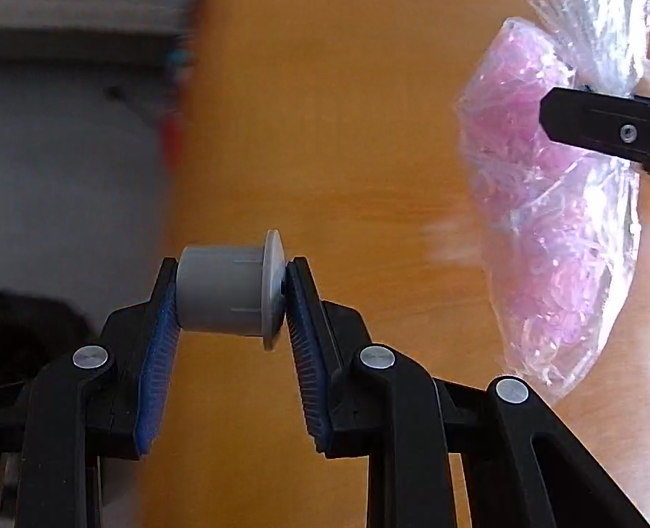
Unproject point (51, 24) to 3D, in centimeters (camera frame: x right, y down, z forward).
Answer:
(-54.8, -47.6, 68.3)

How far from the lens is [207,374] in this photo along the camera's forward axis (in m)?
0.170

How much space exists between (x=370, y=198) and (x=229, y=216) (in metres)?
0.072

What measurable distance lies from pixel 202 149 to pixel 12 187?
91.0 cm

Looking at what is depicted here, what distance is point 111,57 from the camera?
0.828 m

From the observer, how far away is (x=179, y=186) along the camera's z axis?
0.200 m

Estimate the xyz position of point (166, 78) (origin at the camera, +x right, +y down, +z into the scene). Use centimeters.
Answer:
(-41.1, -48.5, 104.7)

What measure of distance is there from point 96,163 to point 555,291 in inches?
39.84

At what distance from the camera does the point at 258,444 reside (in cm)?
16.5

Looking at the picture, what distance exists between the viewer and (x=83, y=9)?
66.5 cm

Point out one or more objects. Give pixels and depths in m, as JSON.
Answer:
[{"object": "wooden table", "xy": [307, 77], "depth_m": 0.247}, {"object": "small grey plastic cap", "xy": [228, 291], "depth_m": 0.105}]

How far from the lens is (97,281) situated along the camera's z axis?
822 millimetres

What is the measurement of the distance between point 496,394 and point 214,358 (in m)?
0.124

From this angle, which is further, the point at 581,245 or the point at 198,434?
the point at 198,434

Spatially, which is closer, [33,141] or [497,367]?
[497,367]

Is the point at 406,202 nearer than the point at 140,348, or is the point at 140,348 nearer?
the point at 140,348

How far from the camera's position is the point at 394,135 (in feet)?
0.803

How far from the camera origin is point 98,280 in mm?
822
